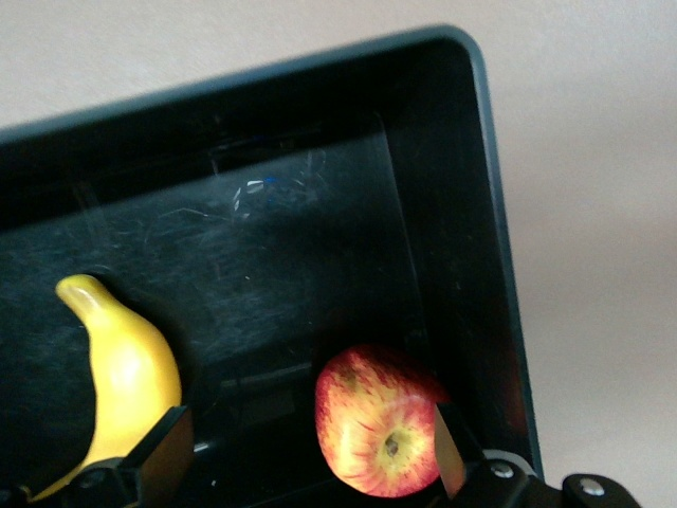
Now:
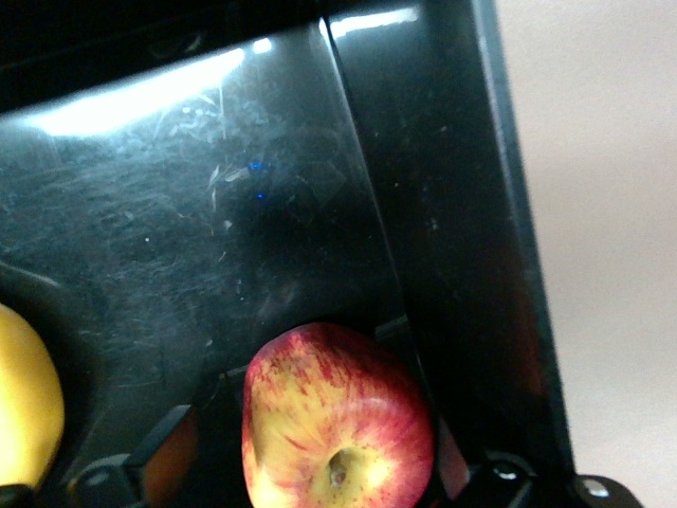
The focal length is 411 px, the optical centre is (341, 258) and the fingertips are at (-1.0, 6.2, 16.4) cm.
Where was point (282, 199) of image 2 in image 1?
[344, 252]
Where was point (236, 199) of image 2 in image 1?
[313, 252]
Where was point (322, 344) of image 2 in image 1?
[374, 359]
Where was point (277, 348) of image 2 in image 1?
[341, 363]
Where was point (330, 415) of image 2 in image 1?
[388, 407]
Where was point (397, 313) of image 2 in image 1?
[419, 326]
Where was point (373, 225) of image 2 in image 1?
[404, 258]
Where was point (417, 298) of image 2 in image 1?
[437, 323]
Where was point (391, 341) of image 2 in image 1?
[414, 351]
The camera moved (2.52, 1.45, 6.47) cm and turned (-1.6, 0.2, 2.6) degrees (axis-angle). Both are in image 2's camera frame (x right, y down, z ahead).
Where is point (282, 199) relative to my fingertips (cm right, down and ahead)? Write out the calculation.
In image 1: (344, 252)
Lens distortion: small
With the camera's turn undone = (344, 252) rotated by (1.6, -0.2, -2.6) degrees = (342, 240)
Shift in x = 342 − 282 = 60 px
Pixels from centre = 342 − 341 = 1 px
Depth = (focal length × move right − pixels from centre × move ahead) / shift = (411 × 2.52 − 1 × 6.47) / 60 = (1035.72 − 6.47) / 60 = 1029.25 / 60 = 17.2 cm
Right of the camera = (x − centre x) × depth / focal length = (282 − 341) × 17.2 / 411 = -2.5 cm
Down from the camera = (y − centre y) × depth / focal length = (199 − 258) × 17.2 / 411 = -2.5 cm
From the fingertips = (right, down, depth) − fingertips = (-2.5, -2.5, 17.2) − (-1.0, 6.2, 16.4) = (-1.5, -8.7, 0.8) cm
Would closing now pinch that exact spot? no
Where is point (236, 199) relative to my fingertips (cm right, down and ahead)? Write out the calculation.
In image 1: (313, 252)
Lens distortion: small
With the camera's turn undone = (313, 252) rotated by (1.6, -0.2, -2.6) degrees = (311, 242)
Shift in x = 311 − 236 = 75 px
Pixels from centre = 311 − 341 = -30 px
Depth = (focal length × move right − pixels from centre × move ahead) / shift = (411 × 2.52 − (-30) × 6.47) / 75 = (1035.72 − (-194.1)) / 75 = 1229.82 / 75 = 16.4 cm
Right of the camera = (x − centre x) × depth / focal length = (236 − 341) × 16.4 / 411 = -4.2 cm
Down from the camera = (y − centre y) × depth / focal length = (199 − 258) × 16.4 / 411 = -2.4 cm
From the fingertips = (right, down, depth) − fingertips = (-4.2, -2.4, 16.4) − (-1.0, 6.2, 16.4) = (-3.2, -8.6, 0.0) cm
Would closing now pinch that exact spot? no
